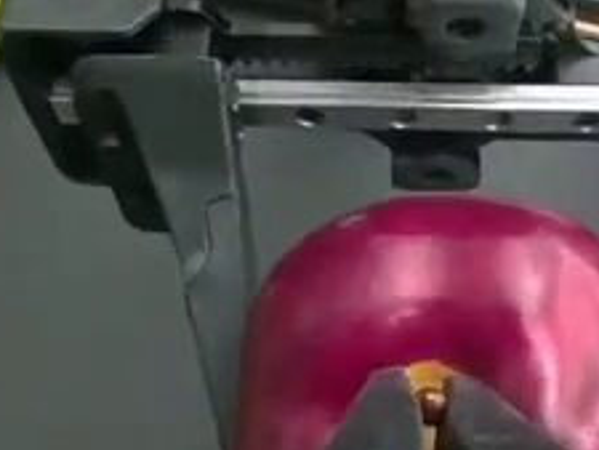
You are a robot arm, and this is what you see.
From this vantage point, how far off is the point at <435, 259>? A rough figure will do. About 4 inches
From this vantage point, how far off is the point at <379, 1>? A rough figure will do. About 7 inches
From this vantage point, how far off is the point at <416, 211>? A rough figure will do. About 5 inches
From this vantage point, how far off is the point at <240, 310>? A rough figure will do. About 6 inches
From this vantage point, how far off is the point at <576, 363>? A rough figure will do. About 4 inches
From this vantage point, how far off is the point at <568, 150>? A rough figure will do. About 21 inches
